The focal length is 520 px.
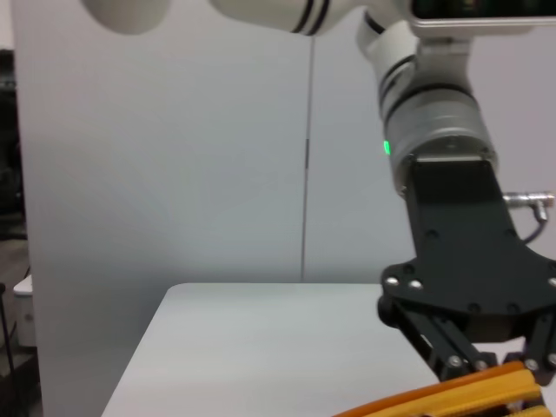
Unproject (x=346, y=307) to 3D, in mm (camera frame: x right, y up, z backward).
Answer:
(91, -142, -770)

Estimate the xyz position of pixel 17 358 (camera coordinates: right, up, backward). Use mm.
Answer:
(-897, -501, -1791)

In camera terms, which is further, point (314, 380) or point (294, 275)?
point (294, 275)

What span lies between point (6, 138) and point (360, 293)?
8.619 feet

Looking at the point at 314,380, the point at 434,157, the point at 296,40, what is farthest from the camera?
the point at 296,40

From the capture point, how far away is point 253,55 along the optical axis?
2.514 feet

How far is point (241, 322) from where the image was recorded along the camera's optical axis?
2.362ft

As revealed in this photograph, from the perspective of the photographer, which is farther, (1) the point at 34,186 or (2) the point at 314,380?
(1) the point at 34,186

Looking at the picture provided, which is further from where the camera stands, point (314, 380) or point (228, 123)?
point (228, 123)

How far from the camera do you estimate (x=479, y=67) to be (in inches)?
30.69

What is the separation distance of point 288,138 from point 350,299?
10.28 inches

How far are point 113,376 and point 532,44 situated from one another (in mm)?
835

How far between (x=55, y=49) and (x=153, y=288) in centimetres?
38.5

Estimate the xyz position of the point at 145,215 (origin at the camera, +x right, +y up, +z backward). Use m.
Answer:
(-0.214, -0.008, -0.817)

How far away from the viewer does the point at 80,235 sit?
0.82m

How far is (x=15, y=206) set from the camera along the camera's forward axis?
116.54 inches

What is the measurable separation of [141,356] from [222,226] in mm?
253

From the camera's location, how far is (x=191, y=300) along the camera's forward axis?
78.5 cm

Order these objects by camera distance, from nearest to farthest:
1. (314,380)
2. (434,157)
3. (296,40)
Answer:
(434,157) → (314,380) → (296,40)

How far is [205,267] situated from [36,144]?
0.31 m

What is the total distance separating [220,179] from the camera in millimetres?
808

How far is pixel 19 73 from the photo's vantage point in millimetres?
760

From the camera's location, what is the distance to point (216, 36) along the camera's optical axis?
0.76 meters
